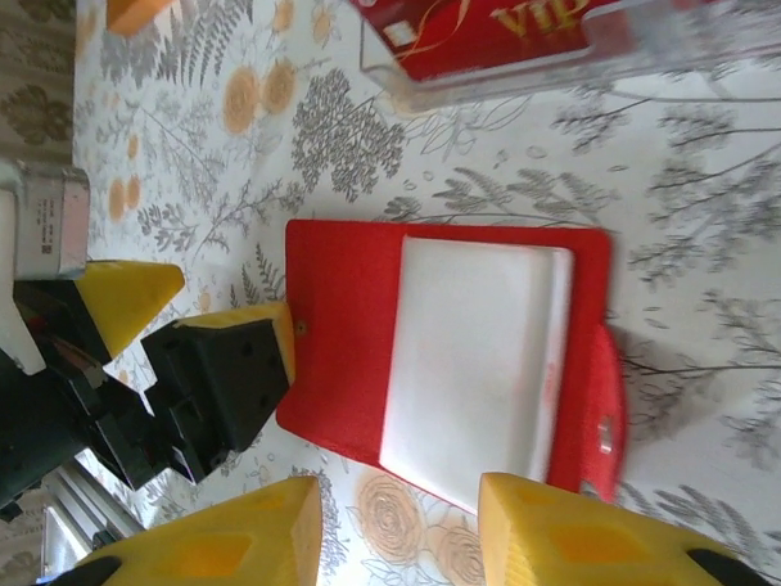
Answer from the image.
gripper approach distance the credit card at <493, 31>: 11.4 cm
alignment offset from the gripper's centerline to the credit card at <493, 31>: Right: 3.2 cm, up: 8.5 cm
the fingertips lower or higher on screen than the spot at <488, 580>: Higher
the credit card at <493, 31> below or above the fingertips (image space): Above
